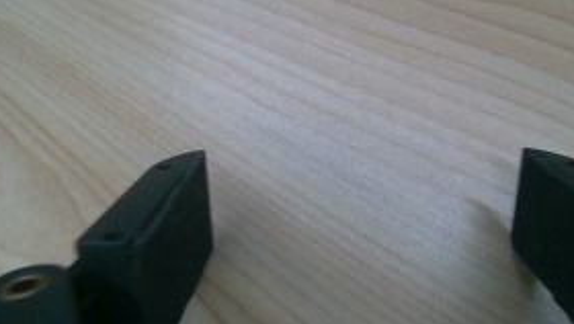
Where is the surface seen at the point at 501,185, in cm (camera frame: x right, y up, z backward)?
(5.4, -0.6, -10.8)

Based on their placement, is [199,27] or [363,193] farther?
[199,27]

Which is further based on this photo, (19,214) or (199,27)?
(199,27)

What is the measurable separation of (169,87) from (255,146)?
0.103ft

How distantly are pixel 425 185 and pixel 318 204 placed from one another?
0.027 metres

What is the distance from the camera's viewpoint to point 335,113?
0.120 meters

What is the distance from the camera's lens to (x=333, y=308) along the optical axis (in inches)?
3.88

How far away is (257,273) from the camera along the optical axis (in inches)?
4.05

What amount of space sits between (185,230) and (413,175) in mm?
60

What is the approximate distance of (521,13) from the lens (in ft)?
0.433

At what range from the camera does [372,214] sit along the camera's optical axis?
107 mm

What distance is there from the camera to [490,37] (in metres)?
0.129

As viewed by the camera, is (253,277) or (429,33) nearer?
(253,277)

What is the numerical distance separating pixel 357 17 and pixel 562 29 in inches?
2.49

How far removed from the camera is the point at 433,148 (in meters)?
0.114

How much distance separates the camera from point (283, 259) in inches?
4.09

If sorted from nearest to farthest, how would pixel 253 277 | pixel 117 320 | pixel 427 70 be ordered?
1. pixel 117 320
2. pixel 253 277
3. pixel 427 70

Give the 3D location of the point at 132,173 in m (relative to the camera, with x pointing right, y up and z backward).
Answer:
(-0.039, -0.003, -0.116)

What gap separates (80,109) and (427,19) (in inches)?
4.08

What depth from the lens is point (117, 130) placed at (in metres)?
0.122

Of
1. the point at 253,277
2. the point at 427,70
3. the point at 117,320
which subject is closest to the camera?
the point at 117,320

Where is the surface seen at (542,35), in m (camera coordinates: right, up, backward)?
(0.078, 0.038, -0.128)

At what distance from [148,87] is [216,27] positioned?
0.027 metres
